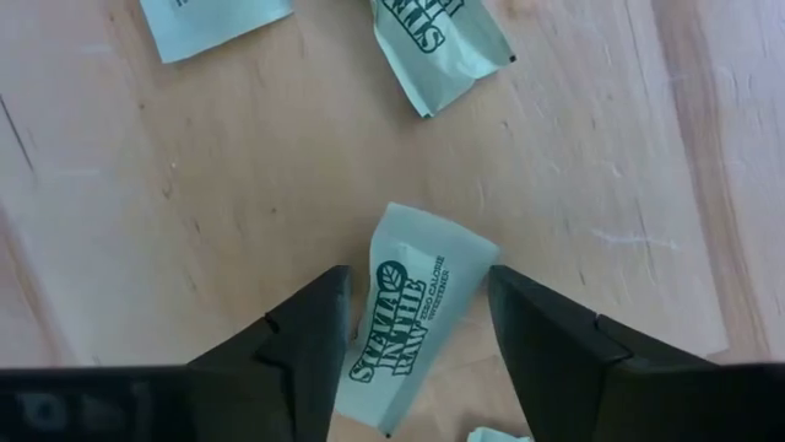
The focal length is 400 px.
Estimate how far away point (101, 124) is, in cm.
10.0
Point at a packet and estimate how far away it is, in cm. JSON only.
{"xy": [432, 259], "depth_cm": 10.5}
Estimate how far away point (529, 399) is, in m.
0.08
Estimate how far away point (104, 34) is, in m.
0.10
